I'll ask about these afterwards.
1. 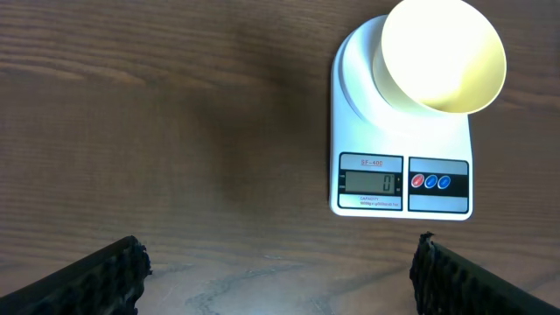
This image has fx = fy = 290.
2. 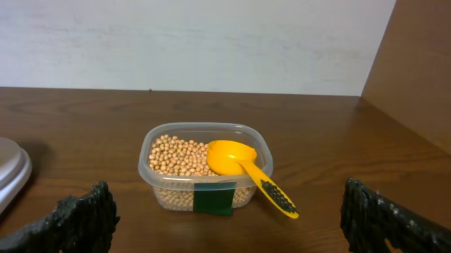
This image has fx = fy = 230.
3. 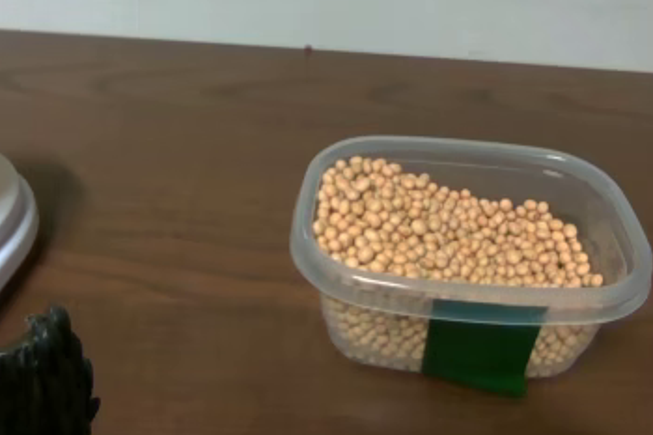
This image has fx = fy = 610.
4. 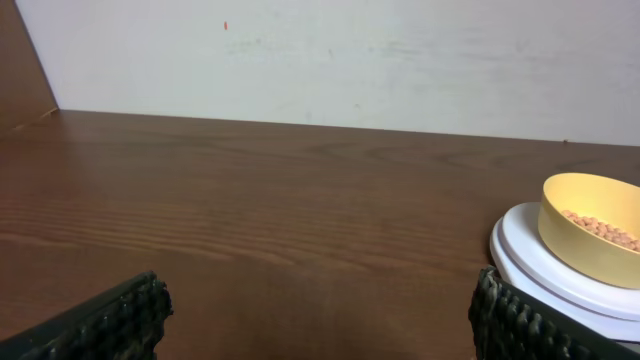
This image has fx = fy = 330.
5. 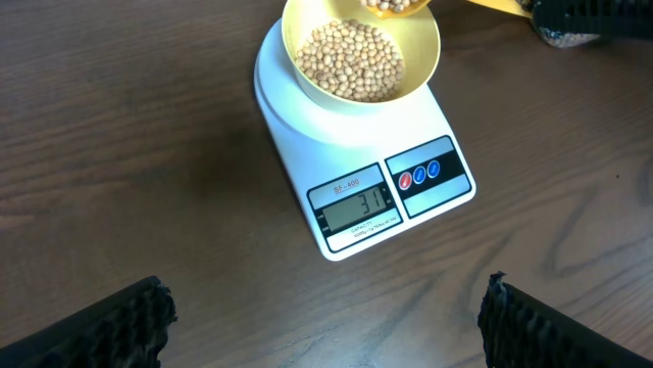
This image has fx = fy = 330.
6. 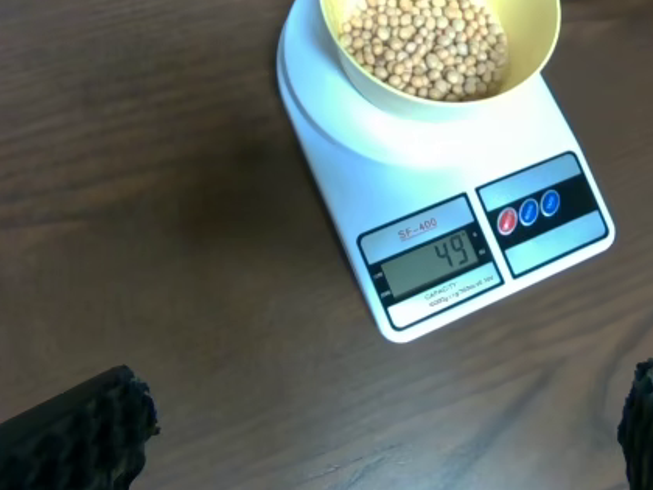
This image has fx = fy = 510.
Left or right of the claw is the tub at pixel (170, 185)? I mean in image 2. The answer is left.
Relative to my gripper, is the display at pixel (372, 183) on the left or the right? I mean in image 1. My answer: right.
